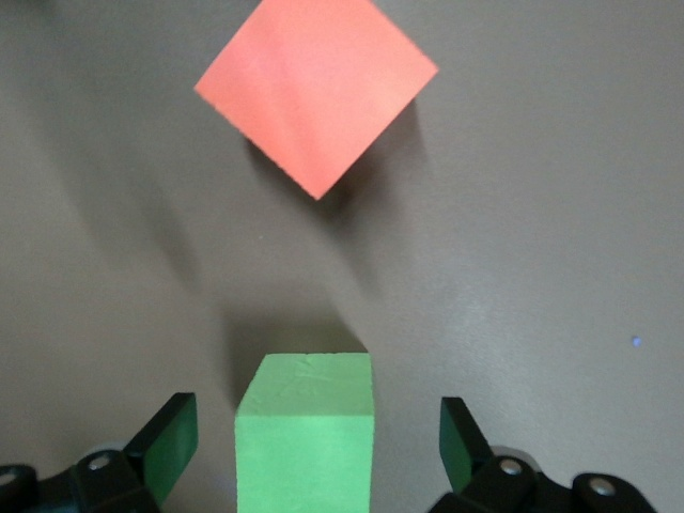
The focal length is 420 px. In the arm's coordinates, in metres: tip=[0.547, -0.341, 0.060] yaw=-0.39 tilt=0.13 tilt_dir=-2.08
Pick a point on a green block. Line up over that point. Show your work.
Green block: at (307, 429)
Spot straight below the gripper: (322, 392)
Error right in the picture ~ -0.006 m
Error up in the picture ~ -0.010 m
Picture right, in the arm's axes = (cos(yaw), sin(yaw)) = (cos(-0.39), sin(-0.39)) = (0.925, -0.380)
Picture up, in the arm's axes = (-sin(yaw), cos(yaw)) = (0.380, 0.925)
Move = error right * picture right + error up * picture up = -0.006 * (0.925, -0.380) + (-0.010) * (0.380, 0.925) = (-0.009, -0.007) m
Target = tip + move = (0.547, -0.341) + (-0.009, -0.007) = (0.538, -0.348) m
Distance to move = sqrt((-0.009)**2 + (-0.007)**2) = 0.011 m
Lined up before moving (within 0.02 m)? 0.011 < 0.02, so yes
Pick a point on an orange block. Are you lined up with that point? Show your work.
Orange block: at (317, 92)
Spot straight below the gripper: (322, 392)
Error right in the picture ~ 0.003 m
Error up in the picture ~ 0.122 m
Picture right, in the arm's axes = (cos(yaw), sin(yaw)) = (cos(-0.39), sin(-0.39)) = (0.925, -0.380)
Picture up, in the arm's axes = (-sin(yaw), cos(yaw)) = (0.380, 0.925)
Move = error right * picture right + error up * picture up = 0.003 * (0.925, -0.380) + 0.122 * (0.380, 0.925) = (0.049, 0.112) m
Target = tip + move = (0.547, -0.341) + (0.049, 0.112) = (0.596, -0.229) m
Distance to move = sqrt(0.049**2 + 0.112**2) = 0.122 m
Lined up (within 0.02 m)? 0.122 >= 0.02, so no
